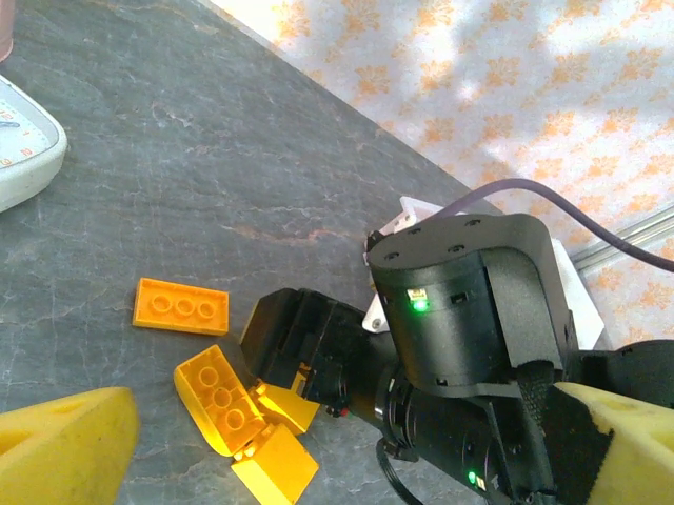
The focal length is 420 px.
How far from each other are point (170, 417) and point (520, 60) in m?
0.62

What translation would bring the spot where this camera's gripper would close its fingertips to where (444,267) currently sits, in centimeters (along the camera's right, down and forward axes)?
(3.9, -3.0, 5.4)

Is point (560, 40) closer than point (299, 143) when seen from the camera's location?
No

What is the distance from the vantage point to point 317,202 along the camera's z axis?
1.495 ft

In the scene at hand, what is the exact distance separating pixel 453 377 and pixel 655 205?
0.87 meters

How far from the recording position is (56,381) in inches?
9.25

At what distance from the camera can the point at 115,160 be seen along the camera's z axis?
32.9 centimetres

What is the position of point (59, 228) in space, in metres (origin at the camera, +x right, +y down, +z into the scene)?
(-0.184, -0.017, 0.277)

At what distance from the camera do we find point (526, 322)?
14.8 centimetres

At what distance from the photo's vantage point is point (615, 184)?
2.486ft

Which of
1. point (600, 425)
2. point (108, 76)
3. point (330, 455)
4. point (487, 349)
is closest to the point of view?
point (600, 425)

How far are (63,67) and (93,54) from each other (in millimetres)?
36

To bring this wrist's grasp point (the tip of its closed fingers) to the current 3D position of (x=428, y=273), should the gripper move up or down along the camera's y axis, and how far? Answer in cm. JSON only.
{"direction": "up", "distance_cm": 2.8}

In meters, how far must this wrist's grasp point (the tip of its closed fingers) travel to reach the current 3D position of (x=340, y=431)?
0.26

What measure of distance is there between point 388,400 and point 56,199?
0.847 ft

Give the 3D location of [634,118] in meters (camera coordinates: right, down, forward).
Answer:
(0.481, -0.215, 0.651)

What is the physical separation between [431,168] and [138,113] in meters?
0.45

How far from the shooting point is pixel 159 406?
26.1 cm

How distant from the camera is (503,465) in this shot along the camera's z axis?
0.534ft

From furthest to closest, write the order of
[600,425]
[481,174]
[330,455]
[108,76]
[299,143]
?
[481,174] > [299,143] > [108,76] > [330,455] > [600,425]

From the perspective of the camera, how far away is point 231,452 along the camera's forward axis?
0.25 metres

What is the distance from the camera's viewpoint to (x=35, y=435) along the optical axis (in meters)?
0.07

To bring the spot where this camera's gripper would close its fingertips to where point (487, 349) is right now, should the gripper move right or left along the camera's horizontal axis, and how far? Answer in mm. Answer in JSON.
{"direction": "right", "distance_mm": 57}

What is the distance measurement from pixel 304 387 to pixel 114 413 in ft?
0.54

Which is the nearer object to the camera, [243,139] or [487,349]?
[487,349]

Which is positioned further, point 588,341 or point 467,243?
point 588,341

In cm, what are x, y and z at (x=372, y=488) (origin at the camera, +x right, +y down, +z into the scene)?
(3.2, 18.5, 32.3)
